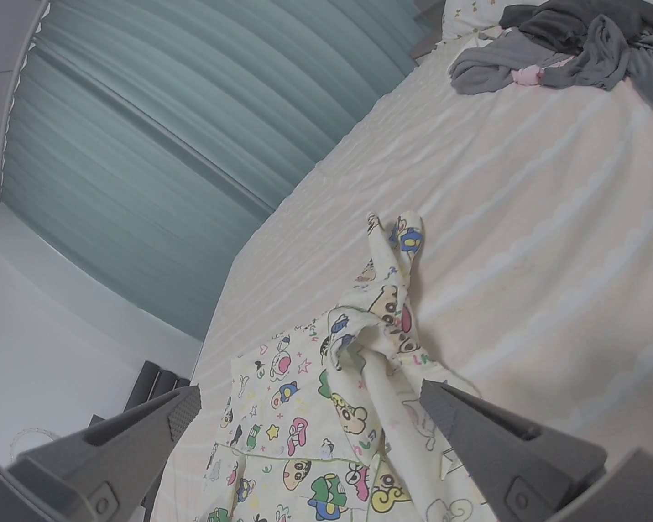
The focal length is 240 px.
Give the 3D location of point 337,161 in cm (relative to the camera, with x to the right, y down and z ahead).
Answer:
(4.8, -38.3, 88.1)

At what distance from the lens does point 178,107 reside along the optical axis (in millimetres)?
1099

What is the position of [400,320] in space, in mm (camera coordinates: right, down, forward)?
(73, 57, 223)

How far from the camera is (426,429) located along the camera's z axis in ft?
0.49

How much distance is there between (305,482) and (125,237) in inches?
82.67

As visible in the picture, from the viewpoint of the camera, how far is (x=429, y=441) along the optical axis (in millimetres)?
142

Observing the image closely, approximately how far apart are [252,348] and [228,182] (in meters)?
1.23

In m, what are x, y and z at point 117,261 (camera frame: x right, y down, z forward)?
(-1.806, -0.012, 1.589)

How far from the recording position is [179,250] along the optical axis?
1.63 meters

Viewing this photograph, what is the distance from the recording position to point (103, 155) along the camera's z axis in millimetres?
1133

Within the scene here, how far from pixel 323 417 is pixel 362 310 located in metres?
0.14

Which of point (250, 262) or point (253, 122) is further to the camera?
point (253, 122)

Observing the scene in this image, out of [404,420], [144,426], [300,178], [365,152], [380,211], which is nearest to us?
[144,426]

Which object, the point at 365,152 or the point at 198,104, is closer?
the point at 365,152

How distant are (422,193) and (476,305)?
219 mm

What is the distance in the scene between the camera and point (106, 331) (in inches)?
59.18

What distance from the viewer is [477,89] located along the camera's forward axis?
39.1 cm

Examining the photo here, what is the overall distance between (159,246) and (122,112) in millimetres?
1023

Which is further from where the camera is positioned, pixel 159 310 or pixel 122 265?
pixel 159 310

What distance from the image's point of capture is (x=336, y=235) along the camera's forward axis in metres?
0.51

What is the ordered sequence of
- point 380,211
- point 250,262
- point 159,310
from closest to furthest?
point 380,211 → point 250,262 → point 159,310

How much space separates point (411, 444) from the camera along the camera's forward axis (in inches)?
5.22

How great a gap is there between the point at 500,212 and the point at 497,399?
0.19 metres
